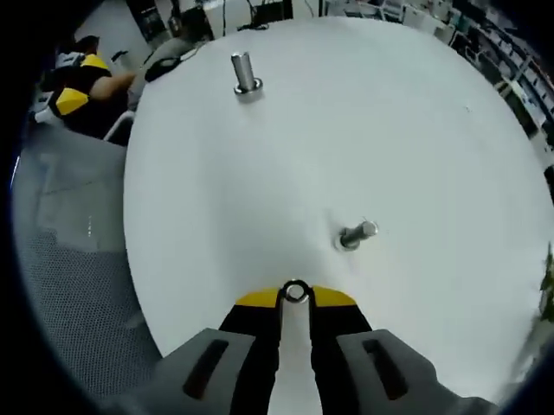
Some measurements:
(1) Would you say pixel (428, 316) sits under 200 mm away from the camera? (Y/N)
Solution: Y
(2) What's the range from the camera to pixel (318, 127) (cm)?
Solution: Roughly 17.4 cm
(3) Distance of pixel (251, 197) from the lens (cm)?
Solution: Roughly 15.7 cm
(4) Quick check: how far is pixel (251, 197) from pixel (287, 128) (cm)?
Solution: Roughly 8.1 cm
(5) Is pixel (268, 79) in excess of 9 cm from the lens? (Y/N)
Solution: Y
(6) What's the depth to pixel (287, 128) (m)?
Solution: Roughly 0.176 m
